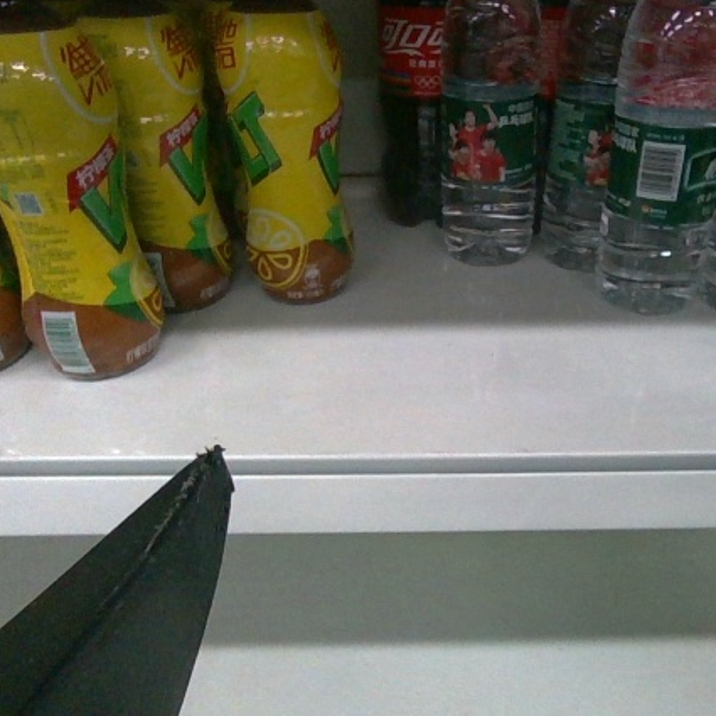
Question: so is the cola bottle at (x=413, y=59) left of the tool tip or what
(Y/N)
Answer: Y

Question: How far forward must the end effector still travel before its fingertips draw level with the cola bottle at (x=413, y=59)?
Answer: ~0.410 metres

